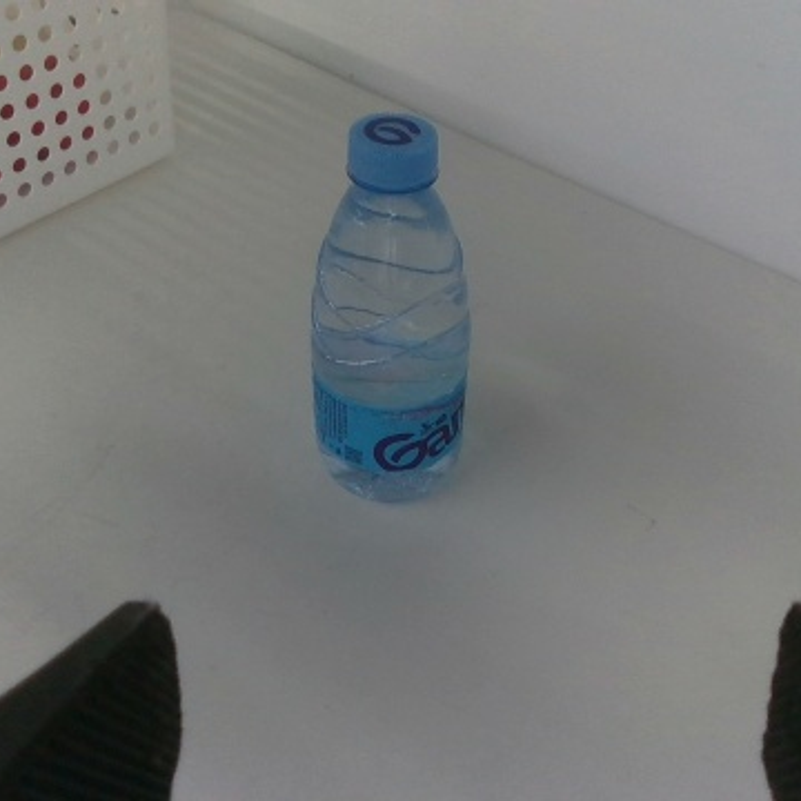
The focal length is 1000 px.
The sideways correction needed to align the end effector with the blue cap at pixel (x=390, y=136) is 2.0 centimeters to the left.
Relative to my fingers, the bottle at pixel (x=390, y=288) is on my left.
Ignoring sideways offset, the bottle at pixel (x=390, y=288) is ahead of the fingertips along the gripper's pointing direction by 25.6 centimeters.
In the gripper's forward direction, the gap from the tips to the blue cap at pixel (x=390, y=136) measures 25.2 centimeters.
